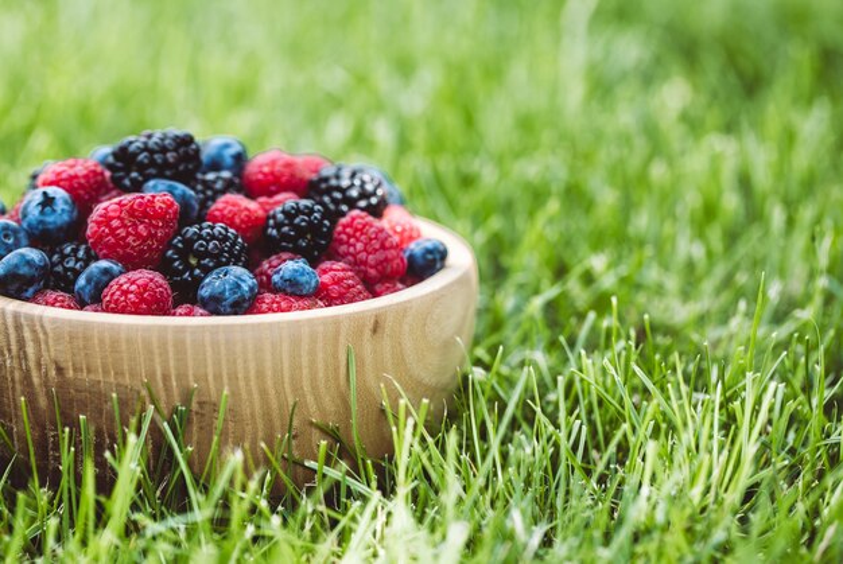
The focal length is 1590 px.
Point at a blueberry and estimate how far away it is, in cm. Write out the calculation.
Position in the image: (228, 291)
Opposite edges: (199, 299), (256, 283)
Apparent span = √((256 - 199)² + (299 - 283)²) = 59 px
Physical span ≈ 1.4 cm
Depth = focal length × physical span / apparent span = 1590 × 1.4 / 59 = 37.7 cm
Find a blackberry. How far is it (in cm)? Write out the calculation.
Position in the image: (154, 159)
Opposite edges: (105, 167), (199, 150)
Apparent span = √((199 - 105)² + (167 - 150)²) = 96 px
Physical span ≈ 2.6 cm
Depth = focal length × physical span / apparent span = 1590 × 2.6 / 96 = 43.1 cm
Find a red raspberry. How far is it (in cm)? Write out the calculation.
Position in the image: (133, 229)
Opposite edges: (88, 242), (178, 216)
Apparent span = √((178 - 88)² + (242 - 216)²) = 94 px
Physical span ≈ 2.3 cm
Depth = focal length × physical span / apparent span = 1590 × 2.3 / 94 = 38.9 cm
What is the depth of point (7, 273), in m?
0.386
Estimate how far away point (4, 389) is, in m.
0.384
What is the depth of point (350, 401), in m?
0.390
